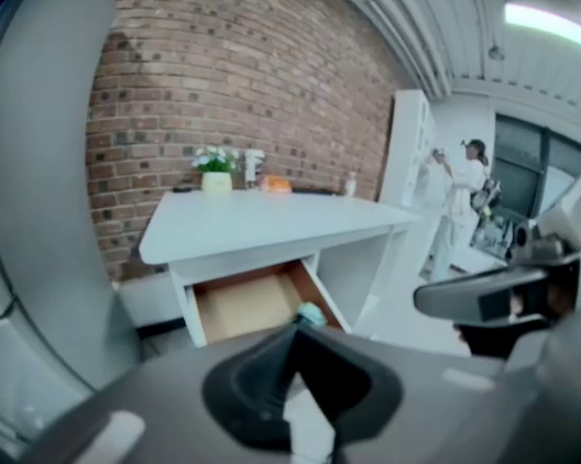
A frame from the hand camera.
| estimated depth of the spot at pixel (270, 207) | 45 cm |
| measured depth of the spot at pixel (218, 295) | 38 cm |
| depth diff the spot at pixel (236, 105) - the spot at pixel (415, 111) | -49 cm |
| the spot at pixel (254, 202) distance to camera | 49 cm |
